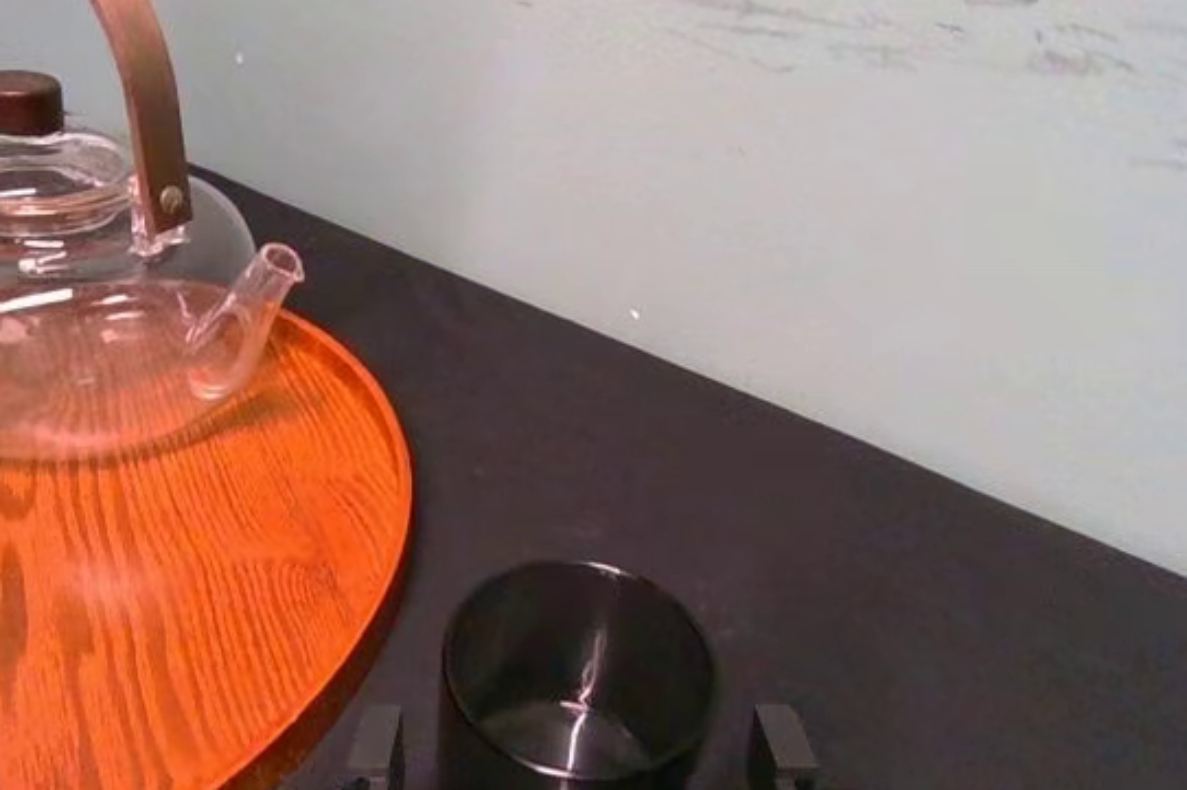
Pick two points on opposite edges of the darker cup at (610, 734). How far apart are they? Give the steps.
Physical span ≈ 5.8 cm
Endpoints: (441, 727), (702, 739)
Span in pixels = √((702 − 441)² + (739 − 727)²) = 261 px
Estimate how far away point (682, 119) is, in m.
0.383
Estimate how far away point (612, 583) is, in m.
0.226
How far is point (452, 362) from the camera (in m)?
0.410
